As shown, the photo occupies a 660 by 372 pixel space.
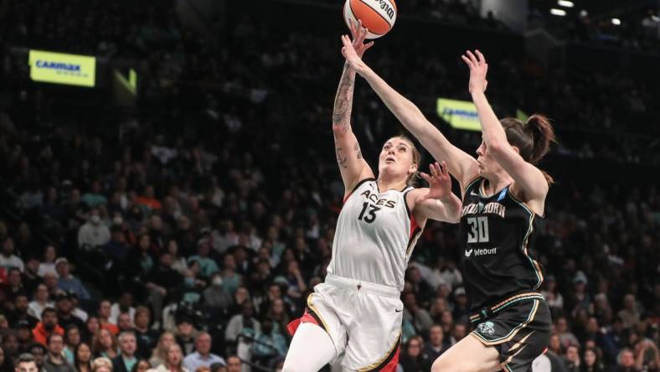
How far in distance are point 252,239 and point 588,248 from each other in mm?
9115

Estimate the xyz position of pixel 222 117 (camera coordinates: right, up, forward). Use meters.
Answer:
(-2.38, 1.51, 22.23)

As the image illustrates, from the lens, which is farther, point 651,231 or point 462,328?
point 651,231

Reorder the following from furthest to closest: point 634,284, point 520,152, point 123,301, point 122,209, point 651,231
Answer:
point 651,231 > point 634,284 > point 122,209 > point 123,301 > point 520,152

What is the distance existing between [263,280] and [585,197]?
13577 millimetres

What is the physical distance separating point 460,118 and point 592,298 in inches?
280

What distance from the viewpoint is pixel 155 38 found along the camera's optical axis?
24.5 metres

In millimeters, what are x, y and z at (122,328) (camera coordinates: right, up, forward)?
(-2759, -1890, 13359)

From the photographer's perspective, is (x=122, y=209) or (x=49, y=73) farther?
(x=49, y=73)

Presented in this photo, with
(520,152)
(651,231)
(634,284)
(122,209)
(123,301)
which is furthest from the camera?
(651,231)

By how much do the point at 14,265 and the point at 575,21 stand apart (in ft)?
84.0

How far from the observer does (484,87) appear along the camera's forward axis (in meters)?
6.47

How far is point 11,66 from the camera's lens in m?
20.6

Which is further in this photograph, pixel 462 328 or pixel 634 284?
pixel 634 284

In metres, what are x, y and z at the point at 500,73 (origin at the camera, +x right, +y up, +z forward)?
(5.15, 3.41, 30.34)

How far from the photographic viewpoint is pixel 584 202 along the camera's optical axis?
26250 mm

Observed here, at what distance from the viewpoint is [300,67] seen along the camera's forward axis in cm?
2584

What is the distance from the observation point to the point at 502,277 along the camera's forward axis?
20.8 ft

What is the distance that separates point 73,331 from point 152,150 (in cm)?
773

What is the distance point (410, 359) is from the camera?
48.1ft

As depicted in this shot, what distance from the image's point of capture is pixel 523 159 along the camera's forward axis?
6.62 meters

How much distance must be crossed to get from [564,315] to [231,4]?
14.7 meters

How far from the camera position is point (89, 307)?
1426 centimetres
